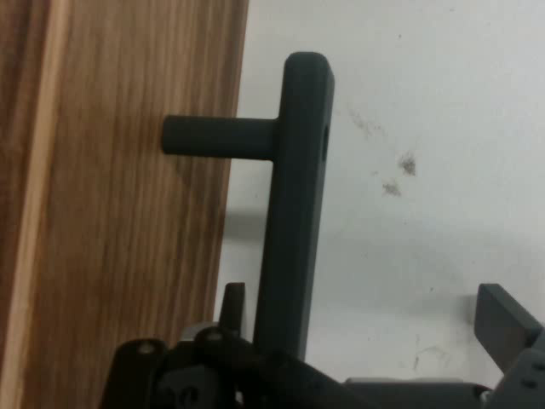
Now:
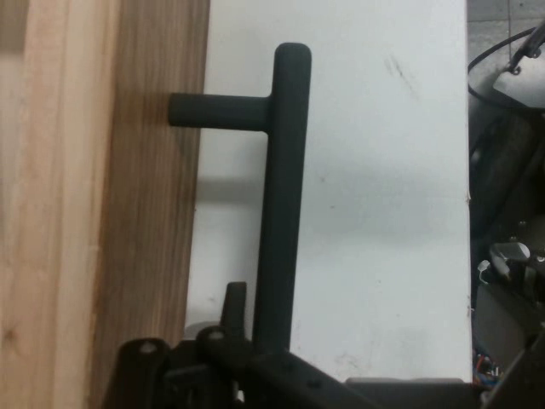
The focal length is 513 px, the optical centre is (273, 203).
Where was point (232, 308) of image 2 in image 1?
on the gripper
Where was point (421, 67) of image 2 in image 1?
out of view
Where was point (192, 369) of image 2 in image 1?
on the gripper
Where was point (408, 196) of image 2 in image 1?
out of view
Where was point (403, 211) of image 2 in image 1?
out of view
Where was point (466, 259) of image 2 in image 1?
out of view
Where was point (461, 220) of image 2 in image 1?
out of view
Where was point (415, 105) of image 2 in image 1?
out of view
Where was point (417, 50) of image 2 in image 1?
out of view
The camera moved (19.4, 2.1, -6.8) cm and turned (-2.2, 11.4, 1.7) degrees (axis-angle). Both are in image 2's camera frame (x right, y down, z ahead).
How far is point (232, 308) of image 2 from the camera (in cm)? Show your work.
In image 1: it moves with the camera, so can't triangulate
Depth by eye ≈ 15.1 cm
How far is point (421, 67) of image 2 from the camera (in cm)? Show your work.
In image 1: out of view, so can't triangulate
Depth by eye ≈ 27.0 cm
